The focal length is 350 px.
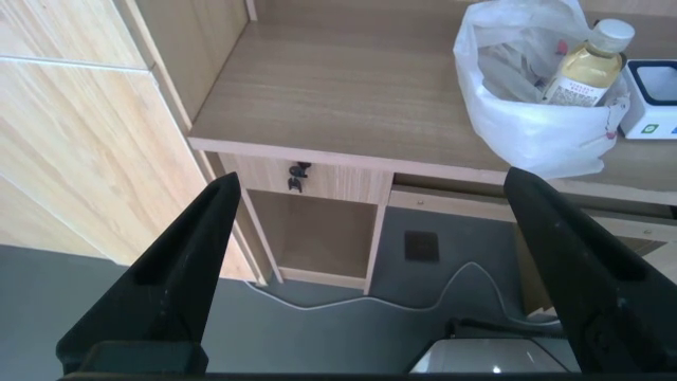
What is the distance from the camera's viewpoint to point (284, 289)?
1112mm

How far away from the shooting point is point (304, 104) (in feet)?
1.829

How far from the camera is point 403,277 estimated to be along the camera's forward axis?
1129 mm

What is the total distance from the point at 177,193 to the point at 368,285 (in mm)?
578

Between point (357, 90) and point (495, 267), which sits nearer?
point (357, 90)

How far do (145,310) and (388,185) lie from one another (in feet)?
1.686

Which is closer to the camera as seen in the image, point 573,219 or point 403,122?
point 573,219

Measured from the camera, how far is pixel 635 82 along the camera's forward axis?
1.675ft

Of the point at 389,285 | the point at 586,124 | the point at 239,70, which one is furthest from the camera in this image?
the point at 389,285

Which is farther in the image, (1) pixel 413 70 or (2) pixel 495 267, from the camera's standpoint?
(2) pixel 495 267

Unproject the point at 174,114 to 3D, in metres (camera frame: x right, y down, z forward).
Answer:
(-0.232, -0.120, 0.500)

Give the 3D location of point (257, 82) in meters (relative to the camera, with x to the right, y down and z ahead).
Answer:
(-0.133, -0.195, 0.588)

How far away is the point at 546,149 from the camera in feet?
1.358

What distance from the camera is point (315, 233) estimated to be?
1071 millimetres

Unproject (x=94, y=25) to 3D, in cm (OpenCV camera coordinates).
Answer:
(-27.4, -19.6, 39.5)

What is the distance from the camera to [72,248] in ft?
3.416

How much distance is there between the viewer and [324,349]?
1014 mm

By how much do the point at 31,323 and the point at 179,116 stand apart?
3.276 feet

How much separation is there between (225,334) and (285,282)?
22.8 cm

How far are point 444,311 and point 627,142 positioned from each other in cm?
70.0

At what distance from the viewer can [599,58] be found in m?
0.398

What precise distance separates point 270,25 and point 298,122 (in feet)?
0.901

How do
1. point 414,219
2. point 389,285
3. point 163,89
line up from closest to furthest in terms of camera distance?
point 163,89, point 389,285, point 414,219
